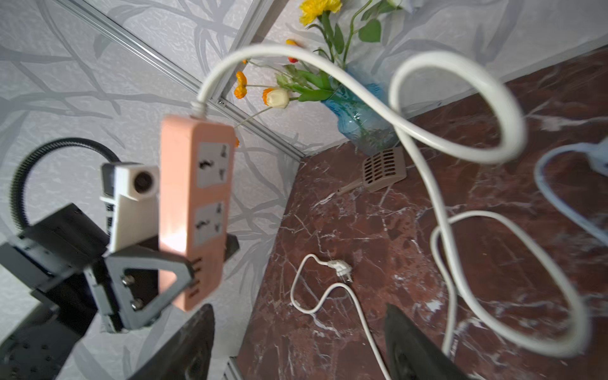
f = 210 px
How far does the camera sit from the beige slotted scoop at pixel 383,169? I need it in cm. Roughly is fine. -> It's 48 cm away.
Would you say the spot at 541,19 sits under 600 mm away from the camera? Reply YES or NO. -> YES
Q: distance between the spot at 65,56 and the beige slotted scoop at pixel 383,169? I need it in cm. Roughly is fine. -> ~84 cm
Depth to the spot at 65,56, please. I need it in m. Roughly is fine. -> Estimated at 0.55 m.
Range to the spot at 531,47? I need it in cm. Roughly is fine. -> 35 cm, roughly.
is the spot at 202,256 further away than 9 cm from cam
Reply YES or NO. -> YES
